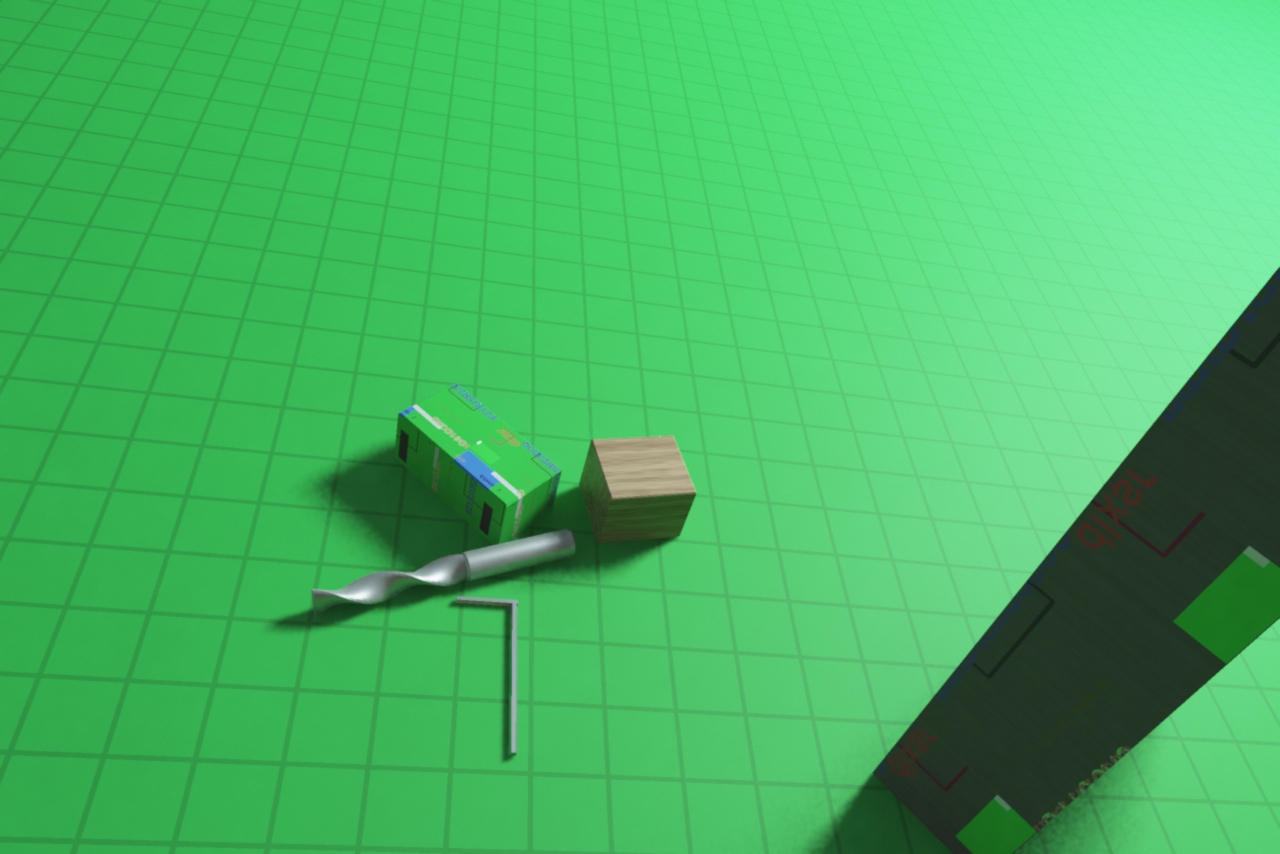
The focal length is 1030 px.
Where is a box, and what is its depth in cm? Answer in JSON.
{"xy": [476, 463], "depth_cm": 43.8}
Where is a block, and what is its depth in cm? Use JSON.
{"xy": [636, 488], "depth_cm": 44.6}
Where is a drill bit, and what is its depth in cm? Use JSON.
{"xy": [452, 569], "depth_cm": 42.2}
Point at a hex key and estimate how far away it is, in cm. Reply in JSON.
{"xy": [513, 659], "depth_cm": 40.6}
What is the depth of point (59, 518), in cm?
40.8
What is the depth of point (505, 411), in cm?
50.6
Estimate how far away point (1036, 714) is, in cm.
33.8
